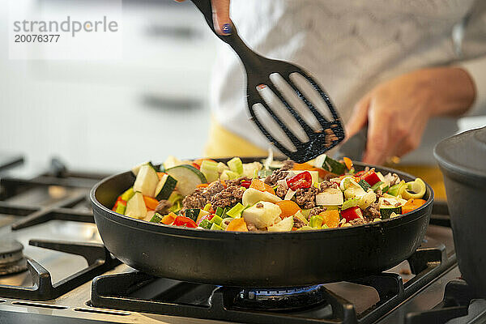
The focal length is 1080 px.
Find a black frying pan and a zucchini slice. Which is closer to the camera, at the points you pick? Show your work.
Black frying pan: pixel (257, 246), depth ≈ 85.2 cm
Zucchini slice: pixel (186, 178), depth ≈ 102.3 cm
Comparison: 85.2 < 102.3
Closer: black frying pan
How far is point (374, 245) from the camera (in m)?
0.877
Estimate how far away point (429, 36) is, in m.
1.317
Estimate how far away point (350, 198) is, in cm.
94.8
